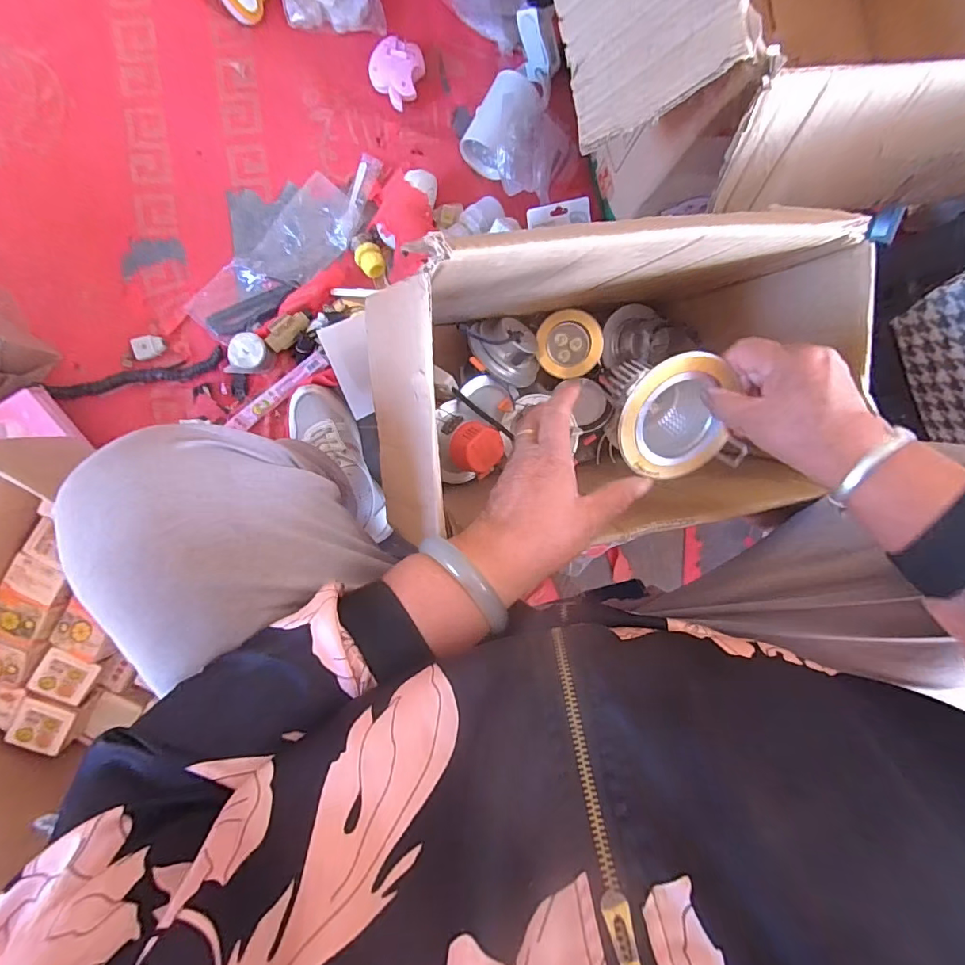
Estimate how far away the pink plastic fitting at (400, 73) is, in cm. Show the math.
Edges: (396, 36), (397, 111)
Physical size ≈ 10.3 cm
Apparent size = sqrt((397 - 396)^2 + (111 - 36)^2) = 75 px
Focal length ≈ 490 px
Depth = focal length * physical size / apparent size = 490 * 10.3 / 75 = 67.3 cm
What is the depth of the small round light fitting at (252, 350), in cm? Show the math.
Edges: (226, 355), (273, 355)
Physical size ≈ 6.4 cm
Apparent size = 273 - 226 = 47 px
Depth = focal length * physical size / apparent size = 490 * 6.4 / 47 = 66.7 cm
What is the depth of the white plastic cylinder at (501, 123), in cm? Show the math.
Edges: (531, 81), (475, 172)
Physical size ≈ 14.7 cm
Apparent size = sqrt((531 - 475)^2 + (172 - 81)^2) = 107 px
Depth = focal length * physical size / apparent size = 490 * 14.7 / 107 = 67.3 cm
